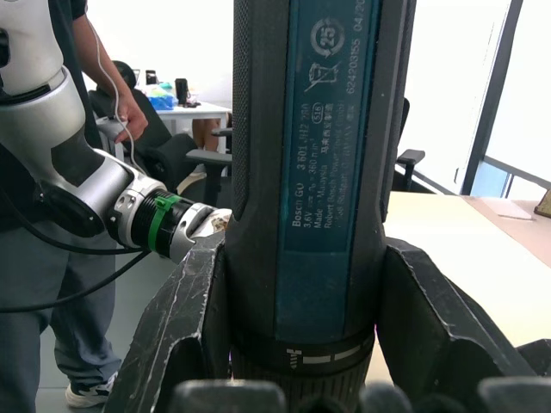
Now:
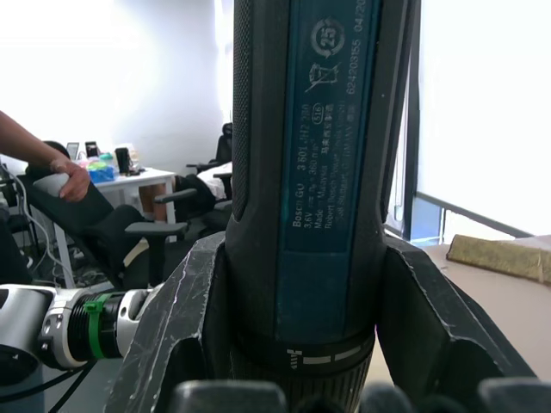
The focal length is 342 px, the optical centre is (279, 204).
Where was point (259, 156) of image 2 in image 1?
on the gripper
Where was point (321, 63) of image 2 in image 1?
moved
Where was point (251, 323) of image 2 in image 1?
on the gripper
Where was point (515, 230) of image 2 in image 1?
out of view
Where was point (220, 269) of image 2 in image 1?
on the gripper
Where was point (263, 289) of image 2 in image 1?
on the gripper
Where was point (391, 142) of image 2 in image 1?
on the gripper
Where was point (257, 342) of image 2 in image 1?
on the gripper
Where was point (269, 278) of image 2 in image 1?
on the gripper
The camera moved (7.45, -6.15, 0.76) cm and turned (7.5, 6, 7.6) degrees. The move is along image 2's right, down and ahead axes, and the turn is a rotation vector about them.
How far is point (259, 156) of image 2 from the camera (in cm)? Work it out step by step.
Same point in image 1: it moves with the camera, so can't triangulate
Depth by eye ≈ 6.3 cm
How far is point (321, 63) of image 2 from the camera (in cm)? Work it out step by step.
Same point in image 1: it moved, so can't triangulate
Depth by eye ≈ 5.8 cm
